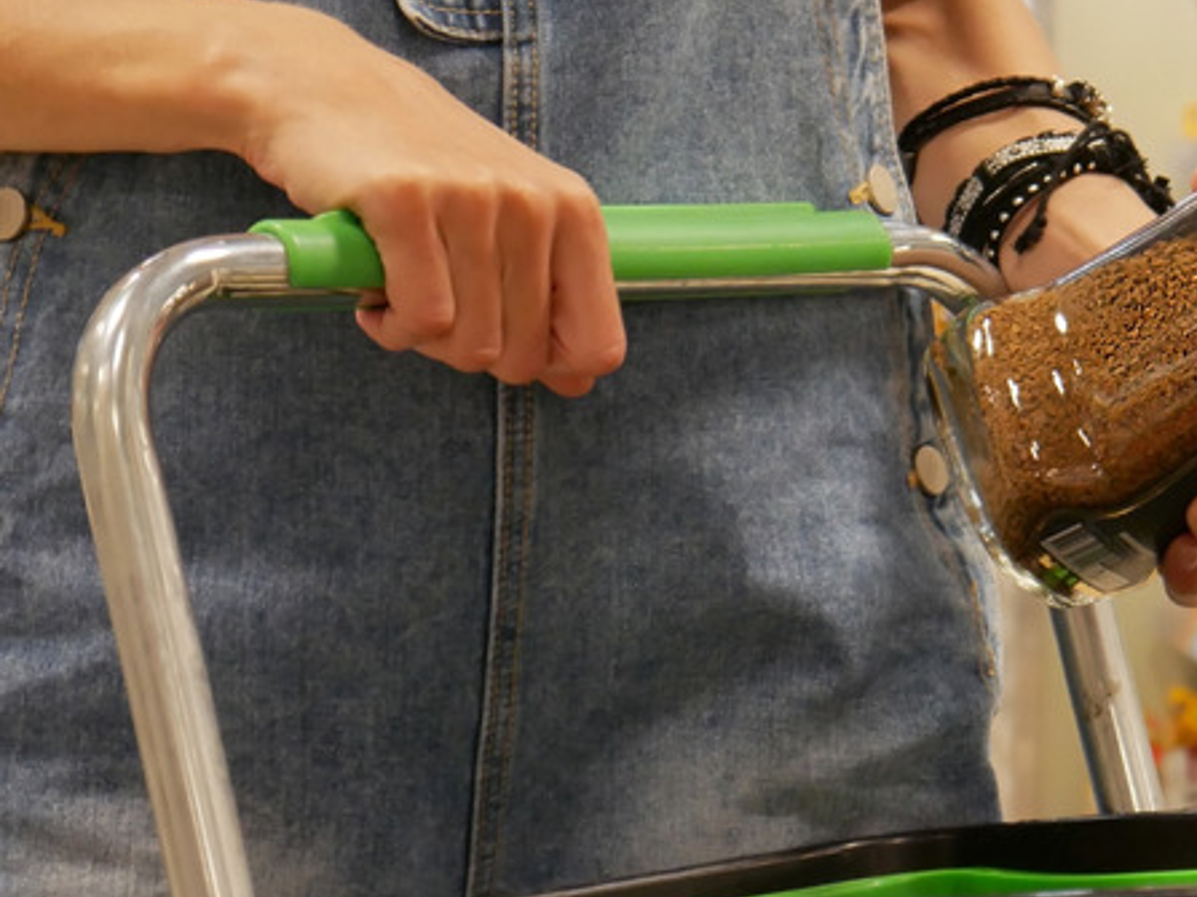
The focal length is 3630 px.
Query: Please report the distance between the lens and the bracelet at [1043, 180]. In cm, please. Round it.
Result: 107 centimetres
